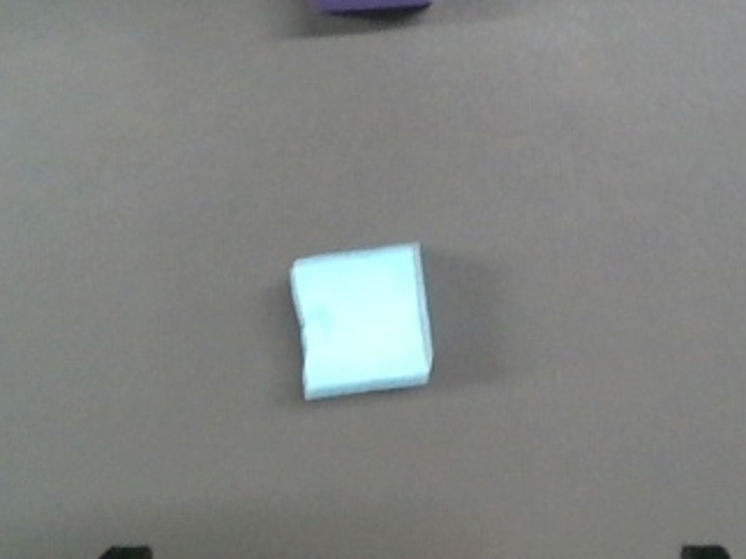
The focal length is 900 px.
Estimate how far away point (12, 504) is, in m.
0.48
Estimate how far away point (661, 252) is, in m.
0.48
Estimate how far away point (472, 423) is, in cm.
48.3
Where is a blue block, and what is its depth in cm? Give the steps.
Position in the image: (356, 299)
Edges: (353, 253), (370, 388)
Size in pixels = √((370 − 353)² + (388 − 253)²) = 136 px
Physical size ≈ 6.9 cm
Depth = focal length × physical size / size in pixels = 900 × 6.9 / 136 = 45.7 cm
